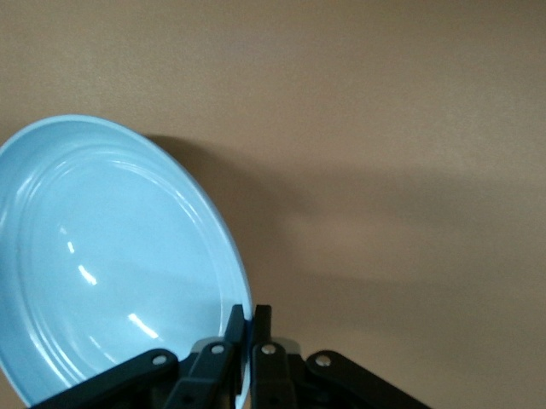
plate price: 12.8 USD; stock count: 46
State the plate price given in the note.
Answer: 12.8 USD
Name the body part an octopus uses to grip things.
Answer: An octopus grips things with the suckers on its arms.
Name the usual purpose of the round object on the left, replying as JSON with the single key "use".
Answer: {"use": "serving or holding food"}
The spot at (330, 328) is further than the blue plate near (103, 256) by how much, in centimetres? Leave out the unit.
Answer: 6.1
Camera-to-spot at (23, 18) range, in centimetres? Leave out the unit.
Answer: 19.9
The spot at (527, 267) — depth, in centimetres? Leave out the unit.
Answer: 22.2
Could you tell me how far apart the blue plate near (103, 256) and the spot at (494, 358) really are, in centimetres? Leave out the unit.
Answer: 26.9
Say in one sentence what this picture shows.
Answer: A black robotic gripper is at the rim of a light blue plate in front of a plain tan surface.
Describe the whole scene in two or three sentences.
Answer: A shiny light blue plate sits at the left, partly cut off by the edge of the photo, with bright reflections on its surface. Black gripper fingers with metal screws reach in from the bottom and meet at the plate's rim. The background is a plain tan surface with soft shadows spreading to the right.
